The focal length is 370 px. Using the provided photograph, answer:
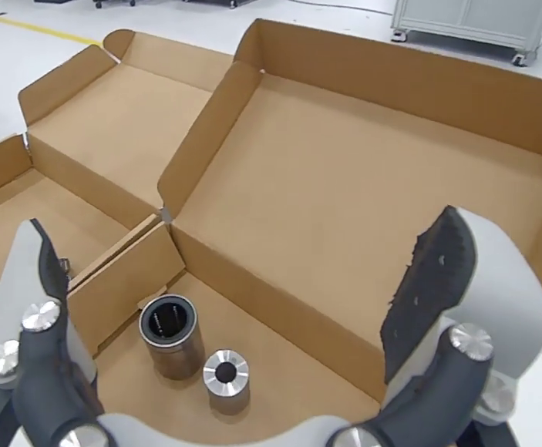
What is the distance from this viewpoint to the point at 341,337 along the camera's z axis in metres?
0.329

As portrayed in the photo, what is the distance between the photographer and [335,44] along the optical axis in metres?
0.340

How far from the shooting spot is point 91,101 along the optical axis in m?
0.550

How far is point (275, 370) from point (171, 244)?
0.172 meters

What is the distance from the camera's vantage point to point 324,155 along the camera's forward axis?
0.366 metres

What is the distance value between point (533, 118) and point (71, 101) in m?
0.600

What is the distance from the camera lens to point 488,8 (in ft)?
7.551

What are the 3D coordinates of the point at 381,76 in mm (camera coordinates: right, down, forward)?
(98, -134, 337)

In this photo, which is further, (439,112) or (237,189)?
(237,189)

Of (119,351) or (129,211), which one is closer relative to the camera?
(119,351)

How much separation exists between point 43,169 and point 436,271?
0.612 metres

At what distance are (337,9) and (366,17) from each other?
306mm

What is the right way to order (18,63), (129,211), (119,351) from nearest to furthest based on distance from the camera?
1. (119,351)
2. (129,211)
3. (18,63)

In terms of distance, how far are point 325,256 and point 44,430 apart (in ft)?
0.952

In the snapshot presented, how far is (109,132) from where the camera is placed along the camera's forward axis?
50.4 centimetres

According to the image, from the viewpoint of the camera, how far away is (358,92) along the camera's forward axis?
1.188 feet

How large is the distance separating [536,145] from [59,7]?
4.473 meters

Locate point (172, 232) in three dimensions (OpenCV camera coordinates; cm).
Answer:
(-11.6, 1.0, 41.3)

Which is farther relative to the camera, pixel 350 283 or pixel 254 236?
pixel 254 236

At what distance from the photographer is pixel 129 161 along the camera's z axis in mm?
465

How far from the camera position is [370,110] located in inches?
14.23

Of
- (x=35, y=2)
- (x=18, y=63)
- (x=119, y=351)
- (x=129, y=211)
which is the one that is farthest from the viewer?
(x=35, y=2)

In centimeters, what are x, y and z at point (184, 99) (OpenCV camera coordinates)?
(-13.4, -18.5, 53.2)
